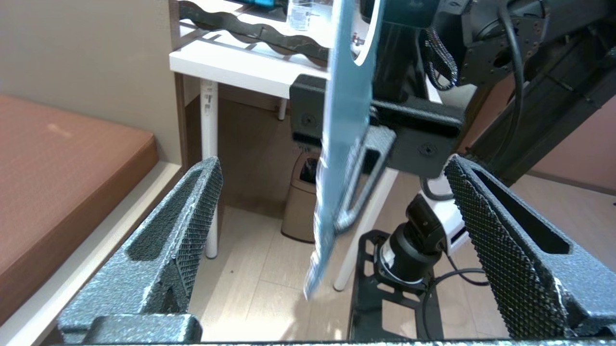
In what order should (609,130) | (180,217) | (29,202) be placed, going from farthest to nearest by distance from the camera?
(609,130) > (29,202) > (180,217)

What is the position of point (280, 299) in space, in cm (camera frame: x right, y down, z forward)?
(-8.7, 39.5, 102.2)

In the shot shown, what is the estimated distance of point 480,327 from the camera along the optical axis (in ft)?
3.652

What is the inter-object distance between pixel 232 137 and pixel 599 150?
2.171 m

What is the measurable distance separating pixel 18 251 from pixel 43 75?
460 mm

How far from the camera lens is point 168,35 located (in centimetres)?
61.1

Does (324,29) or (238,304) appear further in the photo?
(238,304)

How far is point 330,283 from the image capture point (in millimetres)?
1108

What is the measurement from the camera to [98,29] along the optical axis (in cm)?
62.2

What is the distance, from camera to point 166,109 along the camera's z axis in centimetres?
71.4

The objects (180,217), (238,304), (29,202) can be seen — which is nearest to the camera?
(180,217)

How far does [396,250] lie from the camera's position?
0.517 meters

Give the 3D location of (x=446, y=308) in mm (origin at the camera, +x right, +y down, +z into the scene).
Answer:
(512, 479, 1139)

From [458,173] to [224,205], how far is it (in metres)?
1.232

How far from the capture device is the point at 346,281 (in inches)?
42.16

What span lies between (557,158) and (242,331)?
83.06 inches

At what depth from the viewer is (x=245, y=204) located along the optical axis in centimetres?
129.8

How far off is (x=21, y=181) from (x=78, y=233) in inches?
5.31

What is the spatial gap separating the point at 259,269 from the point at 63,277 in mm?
627

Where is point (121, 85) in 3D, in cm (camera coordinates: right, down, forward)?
(-41.3, -20.8, 69.3)

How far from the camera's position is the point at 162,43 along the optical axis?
62.2cm

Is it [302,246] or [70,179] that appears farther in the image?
[302,246]

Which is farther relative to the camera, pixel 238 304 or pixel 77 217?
pixel 238 304
